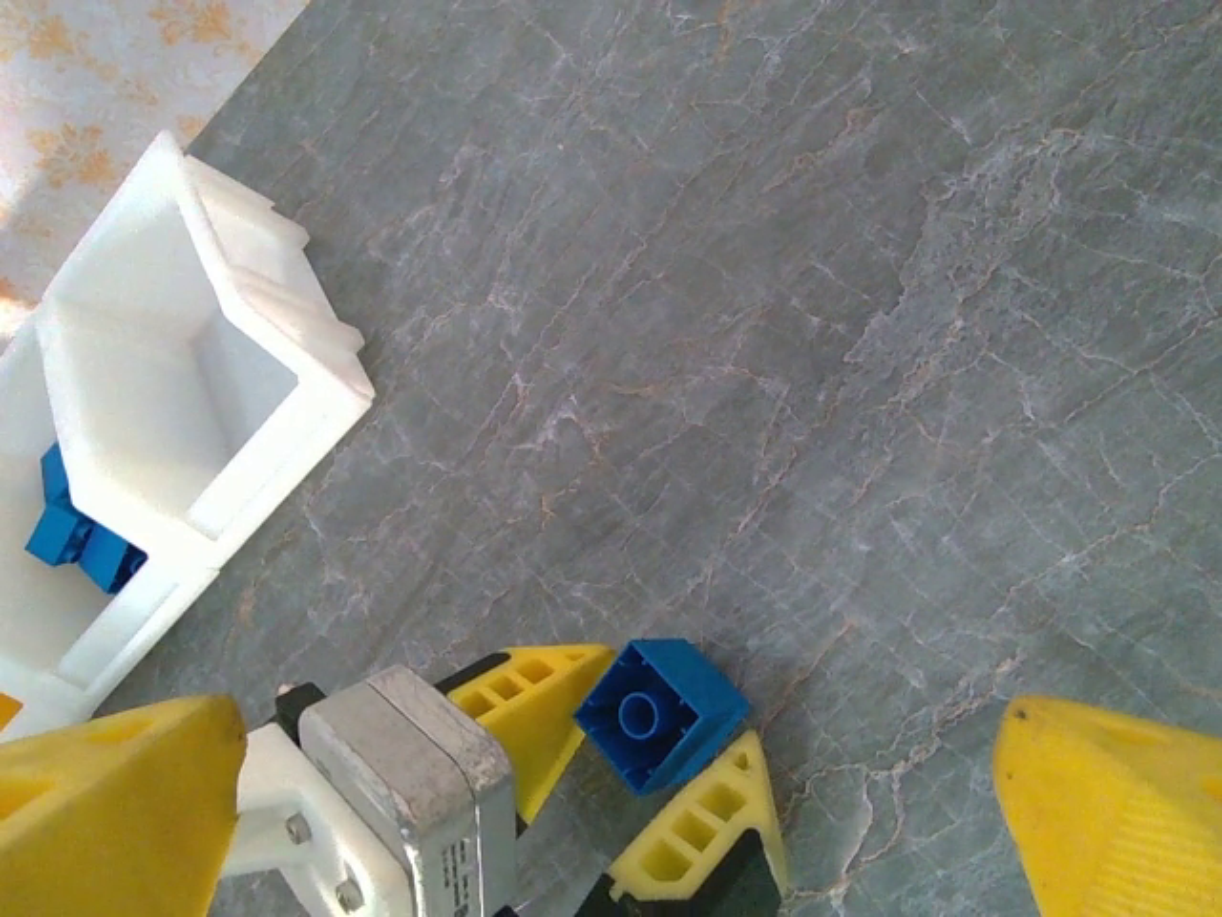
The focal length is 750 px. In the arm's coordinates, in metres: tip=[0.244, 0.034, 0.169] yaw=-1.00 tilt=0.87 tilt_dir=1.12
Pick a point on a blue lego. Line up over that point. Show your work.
Blue lego: pixel (663, 711)
Where the gripper would land: (898, 680)
Offset right in the image ≈ -0.059 m
Offset up in the image ≈ -0.009 m
Image right, in the arm's axes = (cos(yaw), sin(yaw)) = (cos(-1.00), sin(-1.00)) = (0.540, -0.841)
Image up, in the arm's axes = (-sin(yaw), cos(yaw)) = (0.841, 0.540)
Move = offset right · image right + offset up · image up = -0.059 · (0.540, -0.841) + (-0.009) · (0.841, 0.540) = (-0.039, 0.045) m
New position = tip + move = (0.244, 0.034) + (-0.039, 0.045) = (0.205, 0.079) m
Length of the move = √((-0.039)² + 0.045²) = 0.060 m
Already lined up (within 0.02 m)? 0.060 ≥ 0.02, so no
